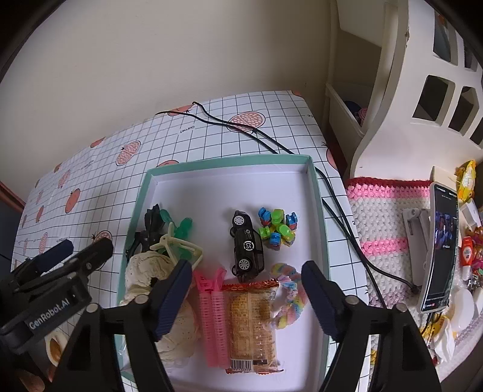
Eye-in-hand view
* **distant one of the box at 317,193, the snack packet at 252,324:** the box
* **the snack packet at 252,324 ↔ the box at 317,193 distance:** 0.148 m
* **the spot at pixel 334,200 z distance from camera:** 0.214 m
